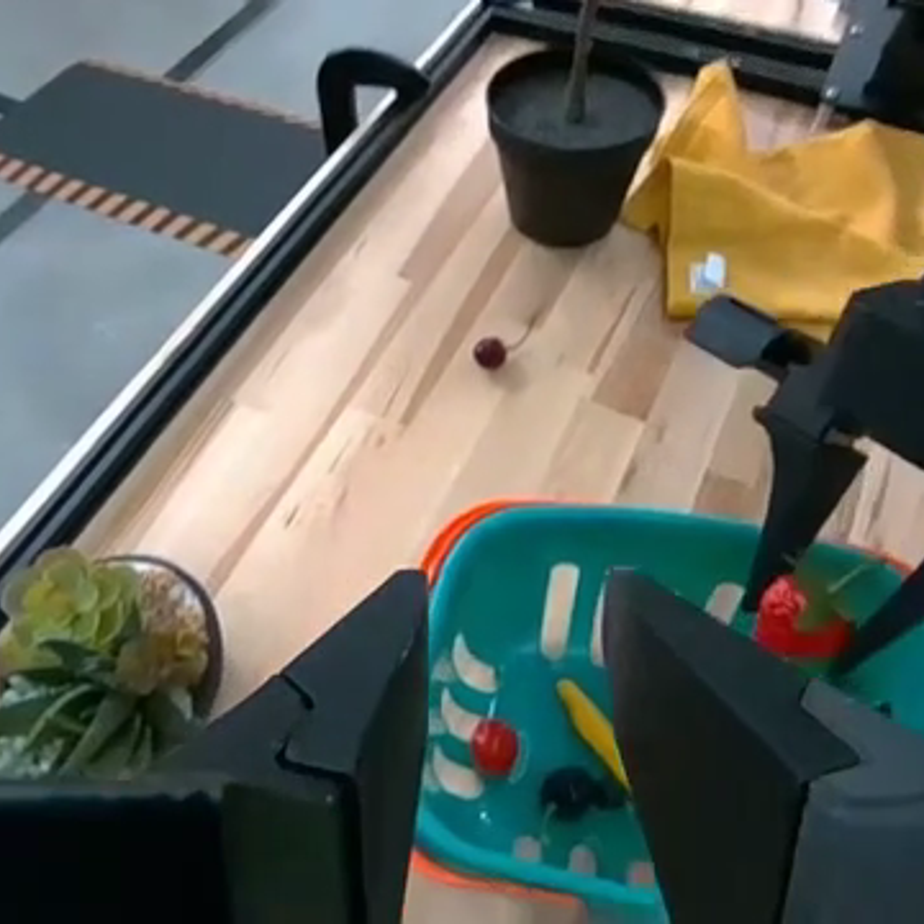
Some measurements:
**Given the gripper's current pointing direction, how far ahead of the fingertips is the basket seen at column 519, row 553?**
26.1 centimeters

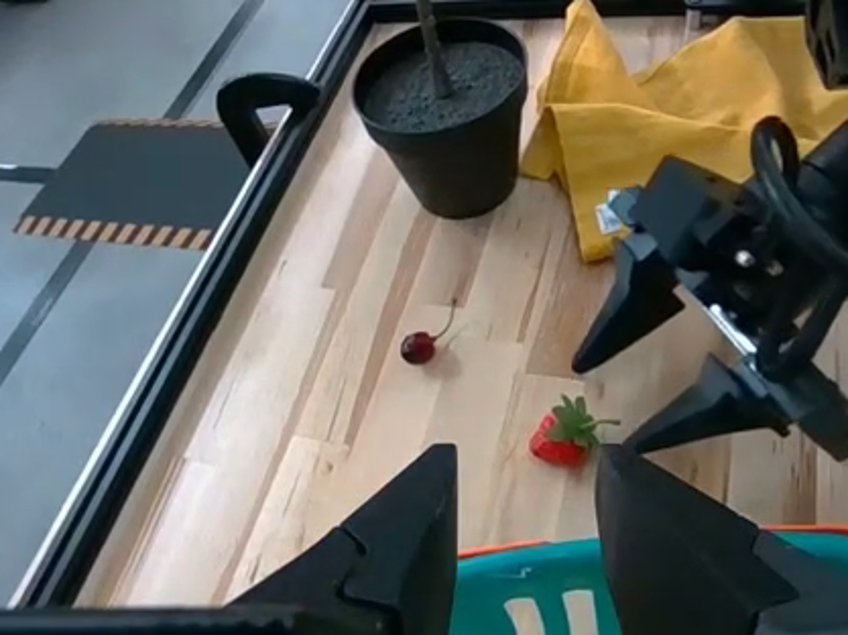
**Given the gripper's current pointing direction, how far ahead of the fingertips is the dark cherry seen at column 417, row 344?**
30.8 centimeters

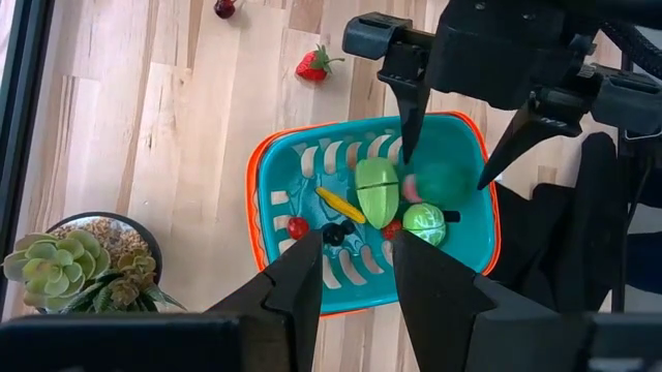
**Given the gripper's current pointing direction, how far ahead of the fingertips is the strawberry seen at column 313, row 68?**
29.4 centimeters

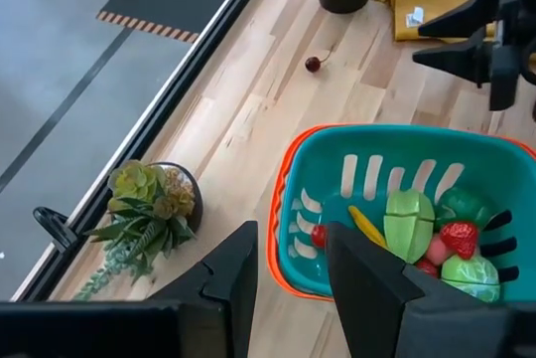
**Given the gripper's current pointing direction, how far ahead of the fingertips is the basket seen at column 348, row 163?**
25.2 centimeters

